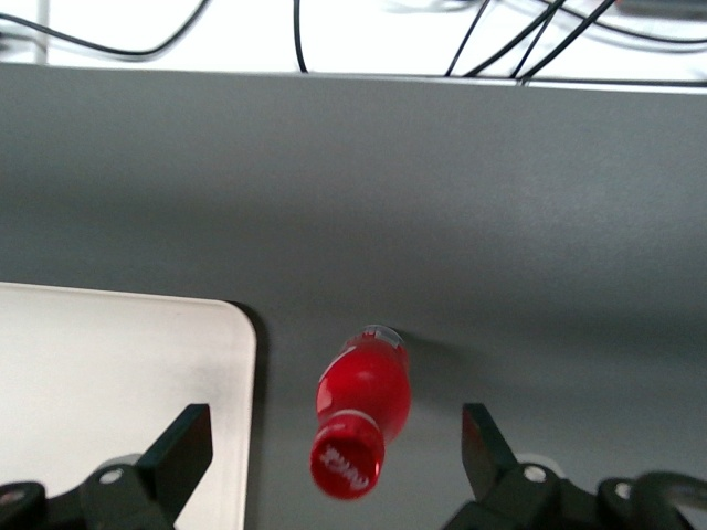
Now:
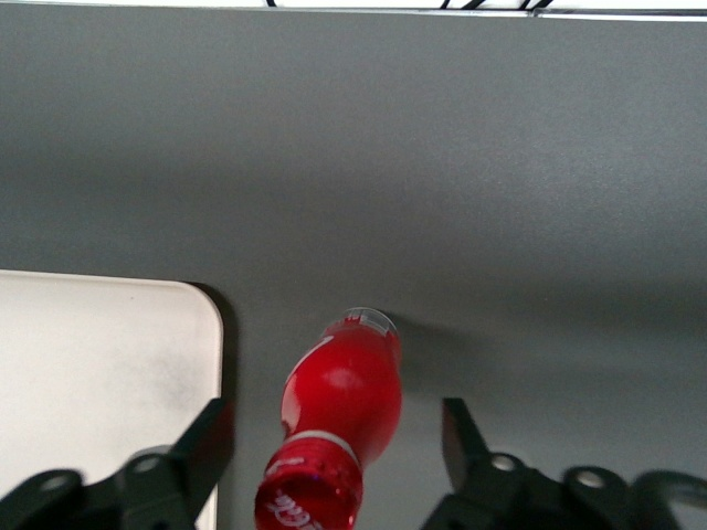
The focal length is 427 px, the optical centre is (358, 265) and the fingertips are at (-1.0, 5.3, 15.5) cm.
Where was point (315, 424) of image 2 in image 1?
[349, 405]
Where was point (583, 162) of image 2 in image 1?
[564, 205]
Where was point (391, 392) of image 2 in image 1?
[402, 391]
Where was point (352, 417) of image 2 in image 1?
[375, 403]
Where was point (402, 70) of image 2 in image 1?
[412, 126]
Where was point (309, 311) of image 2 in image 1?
[331, 328]
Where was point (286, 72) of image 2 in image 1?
[314, 126]
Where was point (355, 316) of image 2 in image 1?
[370, 332]
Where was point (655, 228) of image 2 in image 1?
[625, 260]
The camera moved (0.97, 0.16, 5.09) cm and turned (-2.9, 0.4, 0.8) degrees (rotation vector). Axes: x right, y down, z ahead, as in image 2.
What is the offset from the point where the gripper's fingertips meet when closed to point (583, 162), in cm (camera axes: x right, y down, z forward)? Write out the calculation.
Match in image 1: (564, 205)
Lens distortion: small
With the camera's turn undone = (564, 205) rotated by (2.9, -0.4, -0.8) degrees = (561, 180)
Shift in x = 561 - 583 = -22 px
Pixels from centre = 561 - 358 = 203 px
Depth = (focal length × move right - pixels from centre × move ahead) / shift = (427 × 0.97 - 203 × 5.09) / (-22) = (414.19 - 1033.27) / (-22) = -619.08 / (-22) = 28.1 cm
Right of the camera ≈ 15.0 cm
Down from the camera ≈ -6.8 cm
From the fingertips = (right, down, depth) - fingertips = (15.0, -6.8, 28.1) - (-1.0, 5.3, 15.5) = (16.0, -12.1, 12.6) cm
Between the fingers? no
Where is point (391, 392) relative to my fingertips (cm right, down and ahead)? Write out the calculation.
Match in image 1: (402, 391)
Lens distortion: small
With the camera's turn undone = (402, 391) rotated by (2.9, -0.4, -0.8) degrees = (400, 367)
Shift in y = 367 - 392 = -25 px
Pixels from centre = 367 - 265 = 102 px
Depth = (focal length × move down - pixels from centre × move ahead) / shift = (427 × 0.16 - 102 × 5.09) / (-25) = (68.32 - 519.18) / (-25) = -450.86 / (-25) = 18.0 cm
Right of the camera = (x - centre x) × depth / focal length = (391 - 358) × 18.0 / 427 = 1.4 cm
Down from the camera = (y - centre y) × depth / focal length = (392 - 265) × 18.0 / 427 = 5.4 cm
From the fingertips = (right, down, depth) - fingertips = (1.4, 5.4, 18.0) - (-1.0, 5.3, 15.5) = (2.4, 0.1, 2.5) cm
Between the fingers? no
